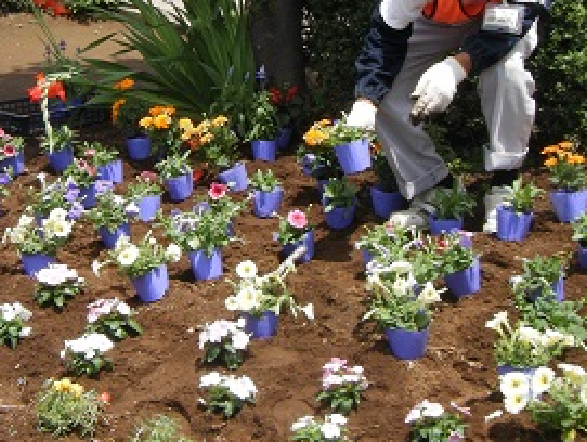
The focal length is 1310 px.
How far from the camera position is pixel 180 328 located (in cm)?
410

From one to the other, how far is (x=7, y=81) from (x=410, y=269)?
4.96m

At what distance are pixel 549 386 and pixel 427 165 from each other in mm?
1679

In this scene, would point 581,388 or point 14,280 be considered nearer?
point 581,388

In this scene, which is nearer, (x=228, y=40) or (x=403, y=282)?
(x=403, y=282)

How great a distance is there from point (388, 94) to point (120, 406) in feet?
5.91

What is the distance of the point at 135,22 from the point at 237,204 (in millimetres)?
1806

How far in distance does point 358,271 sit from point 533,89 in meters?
1.10

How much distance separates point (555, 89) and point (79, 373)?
240 cm

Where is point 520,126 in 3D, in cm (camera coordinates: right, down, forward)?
(81, -34, 475)

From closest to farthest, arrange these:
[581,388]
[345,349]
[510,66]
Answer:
1. [581,388]
2. [345,349]
3. [510,66]

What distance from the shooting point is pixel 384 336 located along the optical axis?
3.88m

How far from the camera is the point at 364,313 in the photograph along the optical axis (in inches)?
159

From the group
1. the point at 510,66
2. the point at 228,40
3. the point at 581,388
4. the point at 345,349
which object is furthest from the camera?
the point at 228,40

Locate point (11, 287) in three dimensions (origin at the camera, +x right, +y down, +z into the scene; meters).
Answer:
(-1.00, 0.23, 4.59)

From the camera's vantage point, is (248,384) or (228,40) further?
(228,40)

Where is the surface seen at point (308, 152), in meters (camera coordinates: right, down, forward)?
(0.06, -0.29, 5.52)

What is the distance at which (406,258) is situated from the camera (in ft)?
13.8

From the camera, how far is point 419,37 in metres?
4.87

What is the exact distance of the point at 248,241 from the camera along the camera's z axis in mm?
4863

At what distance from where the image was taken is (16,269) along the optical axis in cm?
477

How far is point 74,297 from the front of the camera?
441 centimetres

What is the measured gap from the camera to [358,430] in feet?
11.2
